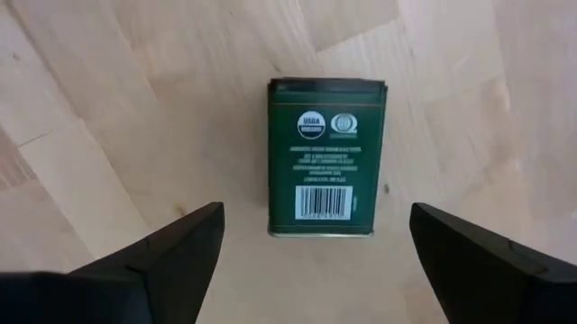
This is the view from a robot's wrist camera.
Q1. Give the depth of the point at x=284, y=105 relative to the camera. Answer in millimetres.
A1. Approximately 135 mm

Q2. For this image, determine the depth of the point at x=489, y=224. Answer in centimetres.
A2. Approximately 18.8 cm

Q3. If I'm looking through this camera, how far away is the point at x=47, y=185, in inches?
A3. Approximately 7.1 in

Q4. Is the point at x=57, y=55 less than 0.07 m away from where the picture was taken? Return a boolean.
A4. False

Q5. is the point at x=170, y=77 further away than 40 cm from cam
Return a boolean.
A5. False

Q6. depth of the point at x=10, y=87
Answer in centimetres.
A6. Approximately 16.3 cm

